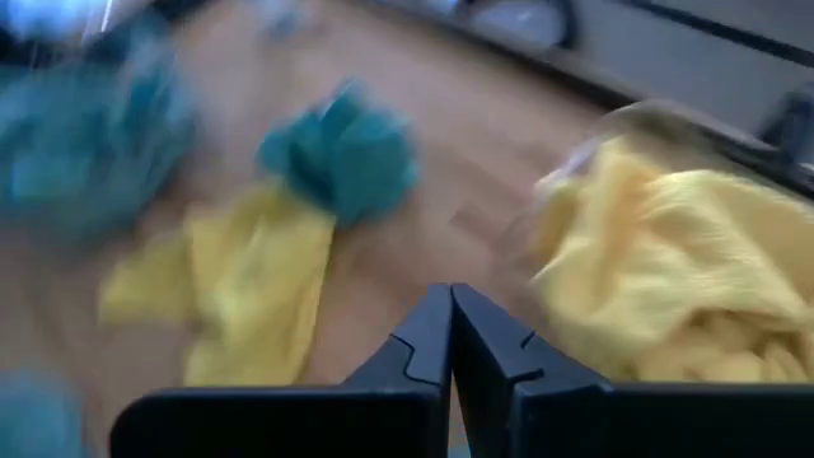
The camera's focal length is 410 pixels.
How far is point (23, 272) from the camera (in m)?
0.428
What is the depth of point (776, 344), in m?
0.206
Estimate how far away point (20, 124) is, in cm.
36.8
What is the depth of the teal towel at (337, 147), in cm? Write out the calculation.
Physical size ≈ 11.7 cm
Edge pixels: (300, 117), (401, 198)
Apparent size = √((401 - 300)² + (198 - 117)²) = 129 px
Distance from the camera = focal length × physical size / apparent size = 410 × 11.7 / 129 = 37.2 cm
